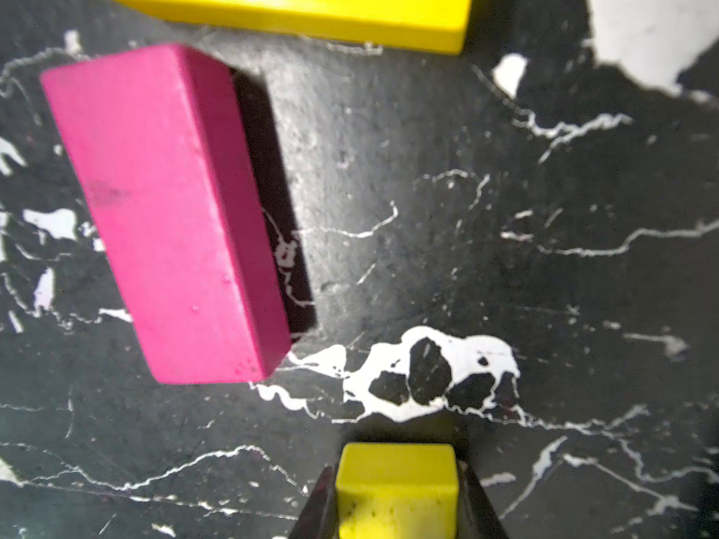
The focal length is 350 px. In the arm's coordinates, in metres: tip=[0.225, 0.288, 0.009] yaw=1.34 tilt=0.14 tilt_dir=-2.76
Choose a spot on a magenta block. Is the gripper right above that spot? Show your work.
Magenta block: at (166, 212)
Going straight down, the gripper lands at: (405, 483)
Gap right in the picture ≈ -0.044 m
Gap up in the picture ≈ 0.070 m
Picture right, in the arm's axes = (cos(yaw), sin(yaw)) = (cos(1.34), sin(1.34)) = (0.229, 0.973)
Picture up, in the arm's axes = (-sin(yaw), cos(yaw)) = (-0.973, 0.229)
Move = gap right * picture right + gap up * picture up = -0.044 * (0.229, 0.973) + 0.070 * (-0.973, 0.229) = (-0.078, -0.027) m
Target = tip + move = (0.225, 0.288) + (-0.078, -0.027) = (0.147, 0.261) m
Length of the move = sqrt((-0.078)^2 + (-0.027)^2) = 0.083 m
Lined up (within 0.02 m)? 0.083 >= 0.02, so no
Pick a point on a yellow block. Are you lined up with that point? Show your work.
Yellow block: at (397, 486)
Going straight down, the gripper lands at: (405, 483)
Gap right in the picture ≈ -0.001 m
Gap up in the picture ≈ 0.013 m
Picture right, in the arm's axes = (cos(yaw), sin(yaw)) = (cos(1.34), sin(1.34)) = (0.229, 0.973)
Picture up, in the arm's axes = (-sin(yaw), cos(yaw)) = (-0.973, 0.229)
Move = gap right * picture right + gap up * picture up = -0.001 * (0.229, 0.973) + 0.013 * (-0.973, 0.229) = (-0.013, 0.002) m
Target = tip + move = (0.225, 0.288) + (-0.013, 0.002) = (0.212, 0.290) m
Length of the move = sqrt((-0.013)^2 + 0.002^2) = 0.013 m
Lined up (within 0.02 m)? 0.013 < 0.02, so yes
